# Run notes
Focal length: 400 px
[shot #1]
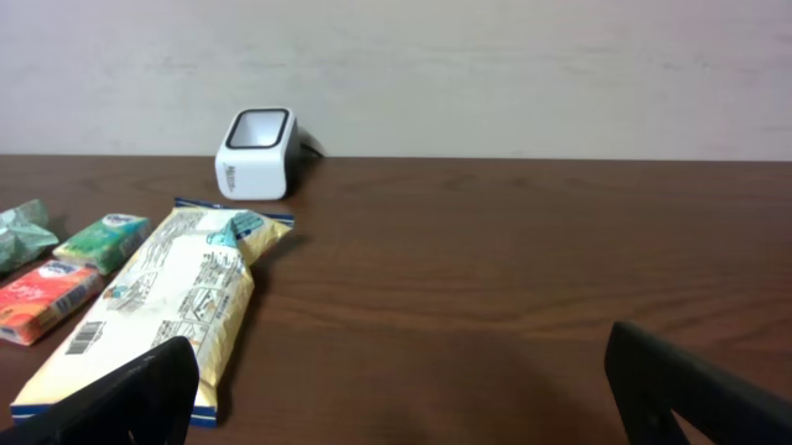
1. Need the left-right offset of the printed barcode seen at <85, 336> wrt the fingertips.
left by 21.6 centimeters
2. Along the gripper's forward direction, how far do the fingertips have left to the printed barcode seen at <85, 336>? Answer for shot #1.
about 14.6 centimeters
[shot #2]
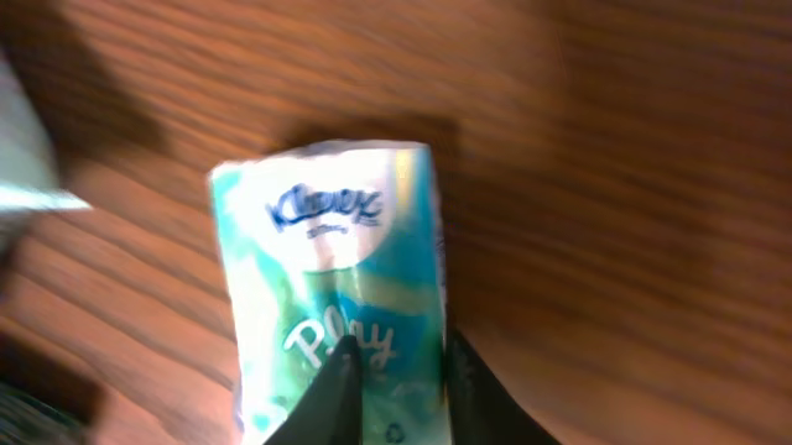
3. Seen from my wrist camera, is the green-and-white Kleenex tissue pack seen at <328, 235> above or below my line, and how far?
up by 3.1 centimeters
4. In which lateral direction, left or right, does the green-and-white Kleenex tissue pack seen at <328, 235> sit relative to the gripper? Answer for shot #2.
left
